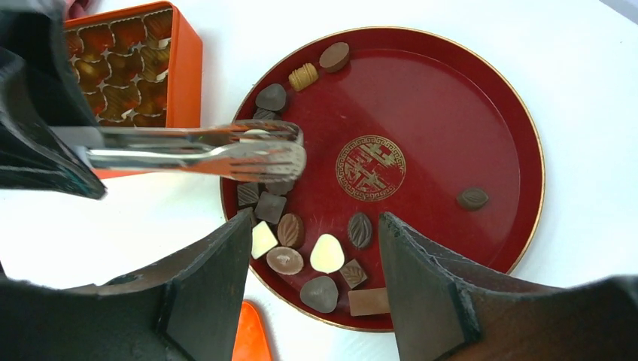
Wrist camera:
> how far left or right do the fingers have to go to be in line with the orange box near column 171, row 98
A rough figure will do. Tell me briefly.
Something like 15 cm left.
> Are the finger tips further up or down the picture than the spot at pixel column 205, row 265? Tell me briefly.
The finger tips are further up in the picture.
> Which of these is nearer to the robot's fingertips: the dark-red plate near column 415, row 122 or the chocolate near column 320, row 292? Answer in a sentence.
The chocolate is nearer.
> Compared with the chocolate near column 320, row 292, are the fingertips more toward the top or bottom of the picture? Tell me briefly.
The fingertips are closer to the top edge than the chocolate near column 320, row 292.
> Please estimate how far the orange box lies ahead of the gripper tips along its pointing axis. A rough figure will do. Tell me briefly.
Around 19 cm forward.
